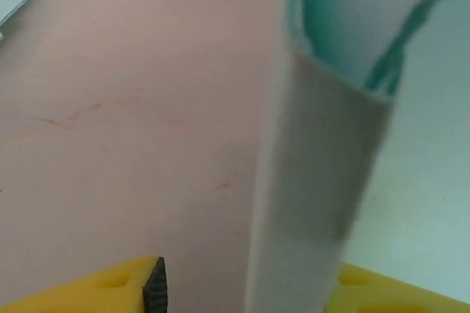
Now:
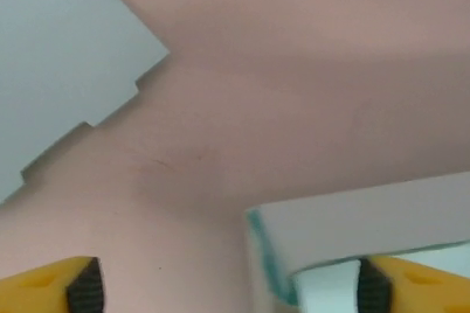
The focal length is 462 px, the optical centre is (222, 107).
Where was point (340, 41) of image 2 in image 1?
out of view
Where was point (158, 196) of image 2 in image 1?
[47, 162]
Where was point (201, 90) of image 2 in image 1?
[87, 31]
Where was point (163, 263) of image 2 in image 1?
[62, 244]
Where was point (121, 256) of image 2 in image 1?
[6, 244]
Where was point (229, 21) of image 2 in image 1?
out of view
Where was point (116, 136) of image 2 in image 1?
out of view
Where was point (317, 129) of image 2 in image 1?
[234, 52]
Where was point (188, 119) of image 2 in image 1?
[75, 66]
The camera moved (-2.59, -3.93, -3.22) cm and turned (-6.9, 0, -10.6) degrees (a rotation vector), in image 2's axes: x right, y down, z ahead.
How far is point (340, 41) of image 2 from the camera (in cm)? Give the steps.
In image 1: out of view, so can't triangulate
Depth ≈ 17.1 cm
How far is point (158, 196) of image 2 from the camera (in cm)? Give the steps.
In image 1: (47, 162)
Lens distortion: small
With the camera's turn undone = (47, 162) rotated by (6.9, 0, 10.6) degrees = (46, 73)
Disparity in y = 73 − 196 = -123 px
Pixels from centre = 73 − 107 = -34 px
Depth = (focal length × move down − pixels from centre × move ahead) / disparity = (462 × (-3.93) − (-34) × (-3.22)) / (-123) = (-1815.66 − 109.48) / (-123) = -1925.14 / (-123) = 15.7 cm
